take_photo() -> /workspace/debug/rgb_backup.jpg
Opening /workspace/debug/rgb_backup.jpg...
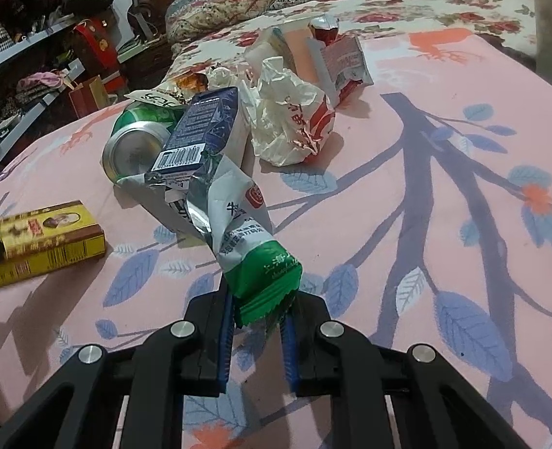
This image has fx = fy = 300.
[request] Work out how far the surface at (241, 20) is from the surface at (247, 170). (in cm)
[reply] Approximately 129.1cm
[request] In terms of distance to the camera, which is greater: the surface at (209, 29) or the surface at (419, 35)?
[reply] The surface at (209, 29)
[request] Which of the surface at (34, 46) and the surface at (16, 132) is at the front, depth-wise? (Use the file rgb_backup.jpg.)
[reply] The surface at (16, 132)
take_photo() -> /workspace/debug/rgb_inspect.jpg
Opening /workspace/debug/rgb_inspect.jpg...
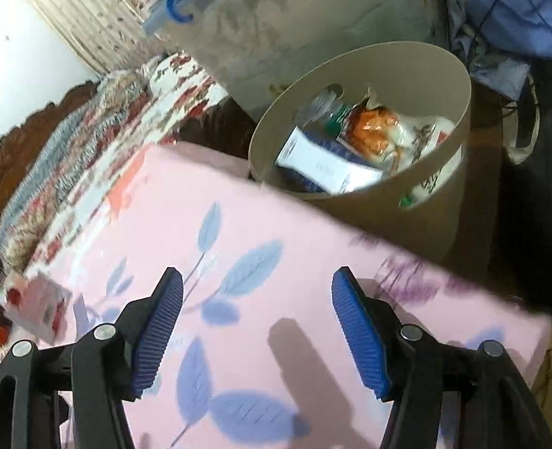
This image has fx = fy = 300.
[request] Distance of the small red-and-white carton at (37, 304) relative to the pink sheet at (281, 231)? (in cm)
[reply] Approximately 33.7cm
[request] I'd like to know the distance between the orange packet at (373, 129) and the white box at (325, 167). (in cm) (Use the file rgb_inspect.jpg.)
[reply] Approximately 6.3cm
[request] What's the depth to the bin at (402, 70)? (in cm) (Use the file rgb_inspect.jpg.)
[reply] Approximately 26.3cm
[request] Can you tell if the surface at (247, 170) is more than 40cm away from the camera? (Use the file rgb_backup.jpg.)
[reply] No
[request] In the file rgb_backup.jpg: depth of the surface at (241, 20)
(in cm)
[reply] Approximately 115.1cm
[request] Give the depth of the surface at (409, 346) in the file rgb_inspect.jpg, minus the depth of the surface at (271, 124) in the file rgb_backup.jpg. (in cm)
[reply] -14.1cm
